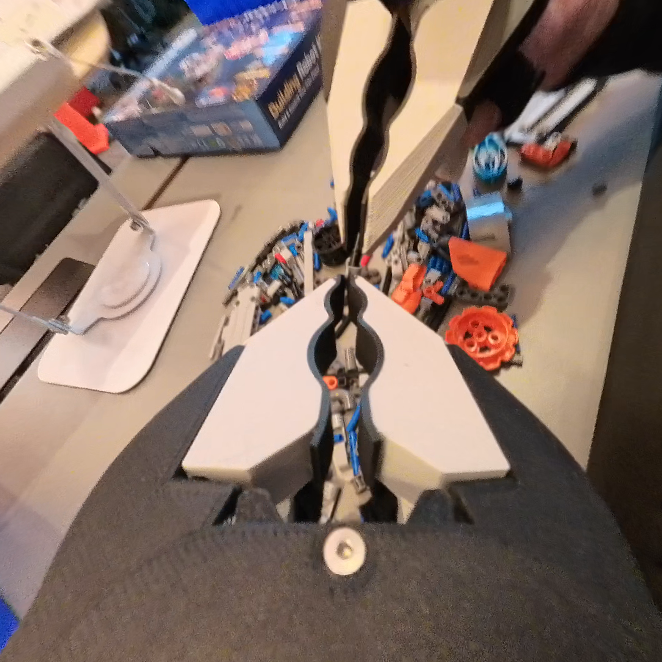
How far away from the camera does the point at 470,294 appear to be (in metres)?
0.215

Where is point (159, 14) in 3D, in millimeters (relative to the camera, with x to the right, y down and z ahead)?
(-1651, -3083, 3242)

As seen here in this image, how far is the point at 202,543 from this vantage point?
53 millimetres

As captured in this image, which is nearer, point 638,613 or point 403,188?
point 638,613

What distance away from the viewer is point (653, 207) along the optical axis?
0.183 meters

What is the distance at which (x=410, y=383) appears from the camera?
0.082 metres

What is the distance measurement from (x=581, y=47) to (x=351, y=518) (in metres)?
0.268

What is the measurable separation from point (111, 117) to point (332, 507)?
60.0 cm

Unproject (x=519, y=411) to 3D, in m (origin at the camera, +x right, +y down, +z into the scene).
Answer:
(0.042, 0.017, 0.074)

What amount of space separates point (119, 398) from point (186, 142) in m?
0.340

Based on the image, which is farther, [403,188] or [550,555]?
[403,188]

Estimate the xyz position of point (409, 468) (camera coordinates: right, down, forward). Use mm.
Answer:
(15, 26, 66)

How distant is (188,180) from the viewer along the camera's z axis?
0.447 metres

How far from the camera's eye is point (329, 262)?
0.276 meters

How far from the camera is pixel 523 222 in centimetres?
22.9

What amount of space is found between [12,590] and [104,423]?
121 millimetres

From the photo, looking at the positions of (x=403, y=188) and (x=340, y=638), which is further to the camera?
(x=403, y=188)

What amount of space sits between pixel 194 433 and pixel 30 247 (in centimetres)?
144.3

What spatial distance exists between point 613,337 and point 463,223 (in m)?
0.120

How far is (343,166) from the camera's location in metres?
0.141

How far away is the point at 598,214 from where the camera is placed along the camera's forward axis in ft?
0.685
